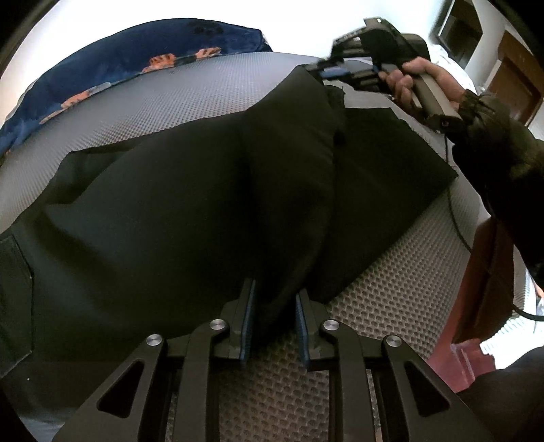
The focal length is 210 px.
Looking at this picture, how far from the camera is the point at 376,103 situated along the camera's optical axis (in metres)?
0.35

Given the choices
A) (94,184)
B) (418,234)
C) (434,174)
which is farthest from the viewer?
(434,174)

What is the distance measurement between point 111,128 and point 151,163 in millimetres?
142

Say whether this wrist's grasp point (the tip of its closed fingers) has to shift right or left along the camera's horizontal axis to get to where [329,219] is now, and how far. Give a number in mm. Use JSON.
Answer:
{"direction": "right", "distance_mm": 42}

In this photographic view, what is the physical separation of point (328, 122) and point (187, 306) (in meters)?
0.20

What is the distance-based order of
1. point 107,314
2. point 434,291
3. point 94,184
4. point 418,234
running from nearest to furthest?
point 107,314
point 94,184
point 434,291
point 418,234

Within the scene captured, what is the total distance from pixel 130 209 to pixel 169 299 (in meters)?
0.07

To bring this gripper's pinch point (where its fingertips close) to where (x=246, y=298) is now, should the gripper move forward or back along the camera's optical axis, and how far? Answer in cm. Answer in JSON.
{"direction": "back", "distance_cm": 3.4}

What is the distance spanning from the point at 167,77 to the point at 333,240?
1.213ft

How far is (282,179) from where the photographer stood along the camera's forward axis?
0.14 meters

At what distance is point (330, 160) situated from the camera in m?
0.17

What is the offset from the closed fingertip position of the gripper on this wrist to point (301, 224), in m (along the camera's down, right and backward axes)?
(-0.038, 0.019, -0.007)

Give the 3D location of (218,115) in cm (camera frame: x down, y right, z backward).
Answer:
(-13.5, -6.4, -21.6)

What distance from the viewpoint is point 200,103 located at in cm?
22.4

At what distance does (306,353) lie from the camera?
2.60 inches

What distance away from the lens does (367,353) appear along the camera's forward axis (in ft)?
0.21

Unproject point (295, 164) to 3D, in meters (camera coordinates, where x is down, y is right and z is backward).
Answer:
(-0.048, 0.017, -0.148)

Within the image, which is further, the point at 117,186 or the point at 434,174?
the point at 434,174

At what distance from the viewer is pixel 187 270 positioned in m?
0.12

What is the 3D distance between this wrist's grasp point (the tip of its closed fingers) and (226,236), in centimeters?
4.2

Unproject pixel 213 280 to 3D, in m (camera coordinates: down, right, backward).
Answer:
(0.030, -0.034, -0.118)

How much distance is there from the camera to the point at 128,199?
0.12m

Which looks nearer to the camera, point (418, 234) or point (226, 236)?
point (226, 236)

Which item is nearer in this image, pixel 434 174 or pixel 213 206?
pixel 213 206

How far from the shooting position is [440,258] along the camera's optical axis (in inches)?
6.74

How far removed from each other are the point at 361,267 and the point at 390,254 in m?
0.04

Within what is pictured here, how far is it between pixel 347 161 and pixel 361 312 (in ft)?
0.50
